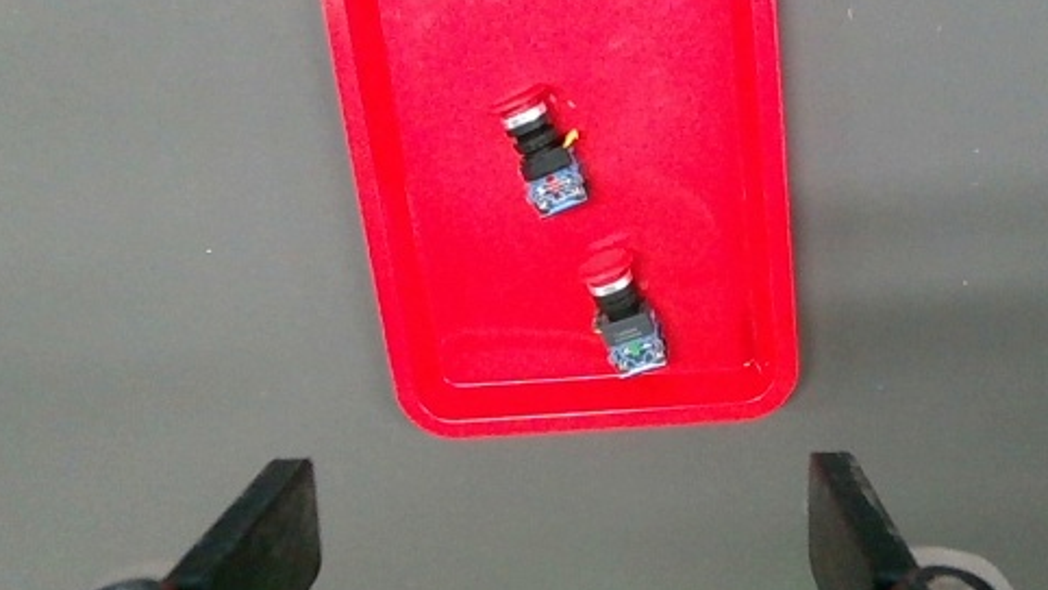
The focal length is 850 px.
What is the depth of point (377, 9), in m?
0.522
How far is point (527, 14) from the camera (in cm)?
51.8
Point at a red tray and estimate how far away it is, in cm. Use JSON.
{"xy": [629, 3], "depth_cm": 51.1}
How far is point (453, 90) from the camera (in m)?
0.532
